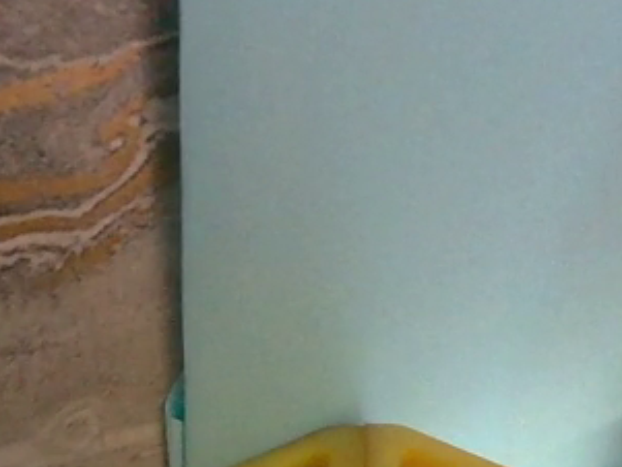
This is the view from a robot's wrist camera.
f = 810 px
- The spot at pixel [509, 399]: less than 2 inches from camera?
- no
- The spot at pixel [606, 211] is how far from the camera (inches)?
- 4.1 inches
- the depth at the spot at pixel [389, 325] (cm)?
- 8.8 centimeters
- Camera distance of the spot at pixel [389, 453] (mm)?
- 83 millimeters
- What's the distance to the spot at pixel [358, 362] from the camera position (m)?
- 0.087 meters
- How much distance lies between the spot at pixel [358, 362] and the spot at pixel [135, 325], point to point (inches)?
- 1.1 inches
